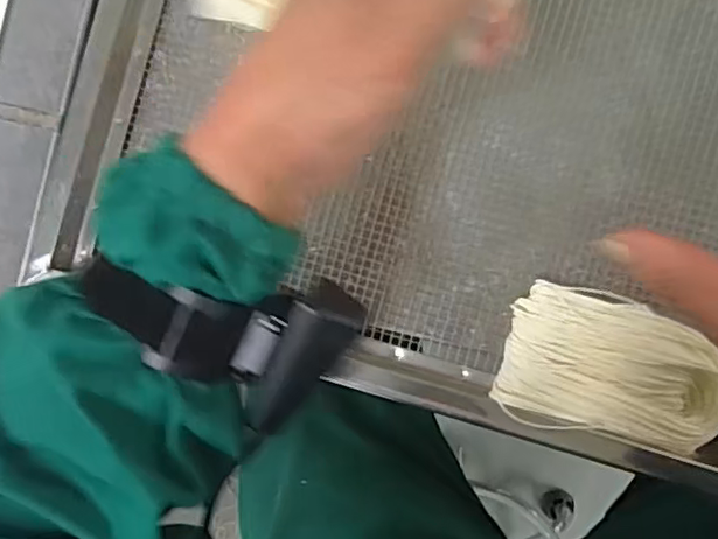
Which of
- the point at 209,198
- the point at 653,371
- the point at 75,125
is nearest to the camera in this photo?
the point at 209,198

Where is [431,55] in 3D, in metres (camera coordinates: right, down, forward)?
(0.025, -0.075, 0.252)

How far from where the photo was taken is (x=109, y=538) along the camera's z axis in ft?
0.844

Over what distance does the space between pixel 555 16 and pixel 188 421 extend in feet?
1.165

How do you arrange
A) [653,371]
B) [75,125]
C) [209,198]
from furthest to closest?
[75,125]
[653,371]
[209,198]

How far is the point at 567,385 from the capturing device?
17.13 inches

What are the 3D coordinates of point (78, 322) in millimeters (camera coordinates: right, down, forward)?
(-106, 21, 259)

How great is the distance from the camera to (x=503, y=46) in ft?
0.909

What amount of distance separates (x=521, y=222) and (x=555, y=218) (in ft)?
0.071

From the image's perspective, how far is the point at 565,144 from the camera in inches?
18.06

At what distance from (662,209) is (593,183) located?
0.048m

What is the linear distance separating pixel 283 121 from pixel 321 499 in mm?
312

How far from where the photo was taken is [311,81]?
0.250 m

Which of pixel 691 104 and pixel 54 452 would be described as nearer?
pixel 54 452

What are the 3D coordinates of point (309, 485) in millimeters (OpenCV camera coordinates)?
(-36, 156, 483)

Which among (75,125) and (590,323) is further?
(75,125)

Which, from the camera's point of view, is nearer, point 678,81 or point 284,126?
point 284,126

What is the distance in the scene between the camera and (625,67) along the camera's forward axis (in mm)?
460

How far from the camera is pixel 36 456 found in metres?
0.258

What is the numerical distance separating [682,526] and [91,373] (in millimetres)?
403

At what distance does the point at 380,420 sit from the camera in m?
0.503

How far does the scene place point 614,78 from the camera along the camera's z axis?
459 millimetres
